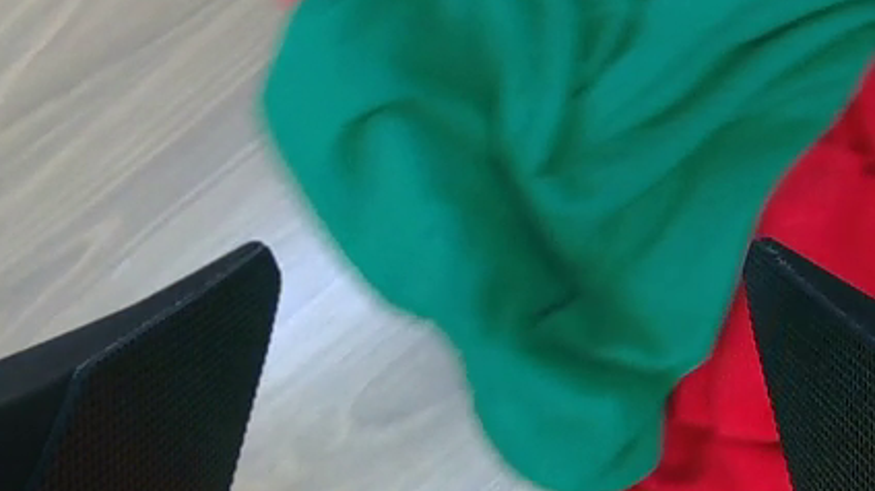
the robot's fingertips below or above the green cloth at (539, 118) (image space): below
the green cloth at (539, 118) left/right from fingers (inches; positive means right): 0.3
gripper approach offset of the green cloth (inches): 4.2
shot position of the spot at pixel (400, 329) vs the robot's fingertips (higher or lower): lower
